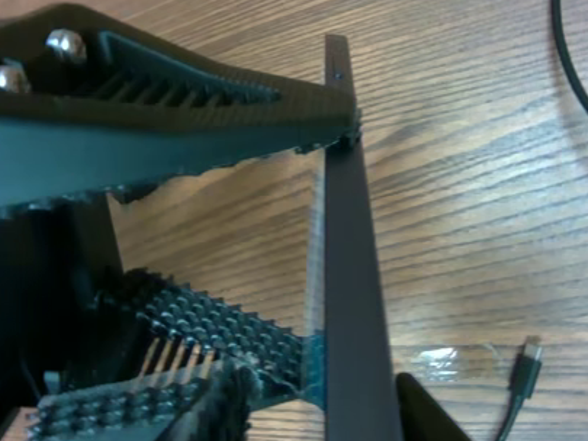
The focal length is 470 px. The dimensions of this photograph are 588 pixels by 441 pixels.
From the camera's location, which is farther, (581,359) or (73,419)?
(581,359)

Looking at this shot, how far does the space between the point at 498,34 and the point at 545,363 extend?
7.15 inches

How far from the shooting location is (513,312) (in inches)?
9.60

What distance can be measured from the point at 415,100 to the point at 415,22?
48 millimetres

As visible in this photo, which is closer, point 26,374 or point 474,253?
point 26,374

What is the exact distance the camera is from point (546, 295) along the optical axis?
0.238 meters

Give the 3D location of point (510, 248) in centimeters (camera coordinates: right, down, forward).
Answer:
(11.7, 1.5, 24.7)

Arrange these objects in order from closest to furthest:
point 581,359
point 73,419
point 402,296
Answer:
point 73,419 < point 581,359 < point 402,296

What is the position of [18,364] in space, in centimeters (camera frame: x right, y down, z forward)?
(-7.0, 3.7, 12.3)

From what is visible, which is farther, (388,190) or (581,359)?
(388,190)

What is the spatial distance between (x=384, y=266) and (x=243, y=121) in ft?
0.677

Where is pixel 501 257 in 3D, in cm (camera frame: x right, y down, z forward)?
(11.3, 2.0, 24.8)

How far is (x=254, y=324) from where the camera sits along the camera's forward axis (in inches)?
5.99

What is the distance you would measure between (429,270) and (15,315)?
0.205m

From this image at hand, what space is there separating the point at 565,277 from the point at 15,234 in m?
0.240

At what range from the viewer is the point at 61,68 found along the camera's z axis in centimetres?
9.6

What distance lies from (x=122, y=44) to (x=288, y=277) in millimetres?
211

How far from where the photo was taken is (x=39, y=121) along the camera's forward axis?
0.073m

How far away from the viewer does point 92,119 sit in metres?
0.075

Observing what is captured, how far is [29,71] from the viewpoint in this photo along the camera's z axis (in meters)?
0.086

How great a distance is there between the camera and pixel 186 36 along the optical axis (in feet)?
1.151

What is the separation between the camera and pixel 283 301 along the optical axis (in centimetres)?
30.2

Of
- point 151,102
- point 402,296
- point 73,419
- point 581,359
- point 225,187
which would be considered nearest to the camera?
point 151,102
